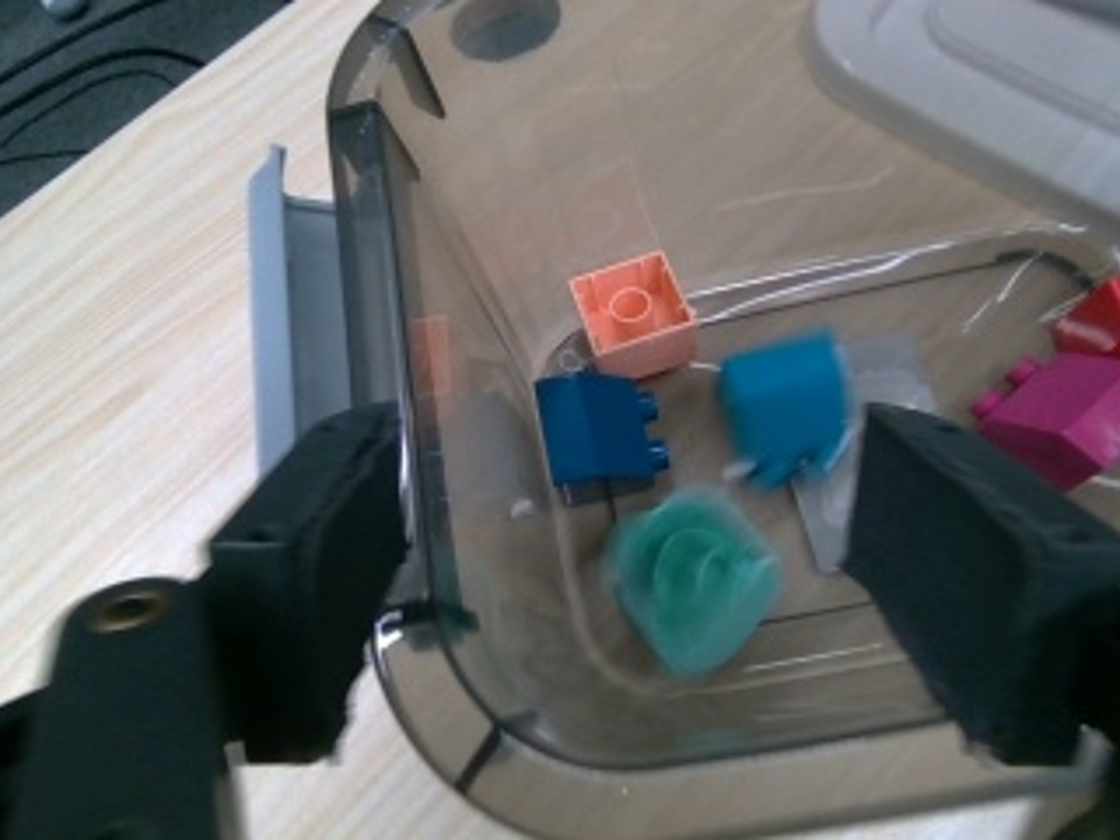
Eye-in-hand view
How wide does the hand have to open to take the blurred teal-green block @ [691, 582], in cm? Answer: 4.5 cm
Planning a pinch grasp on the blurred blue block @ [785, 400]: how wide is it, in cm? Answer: 3.6 cm
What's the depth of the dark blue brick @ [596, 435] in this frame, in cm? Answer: 21.3 cm
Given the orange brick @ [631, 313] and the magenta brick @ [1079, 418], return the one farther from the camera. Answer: the orange brick
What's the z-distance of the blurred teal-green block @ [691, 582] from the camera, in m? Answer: 0.209 m
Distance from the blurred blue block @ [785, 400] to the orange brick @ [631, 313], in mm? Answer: 54 mm
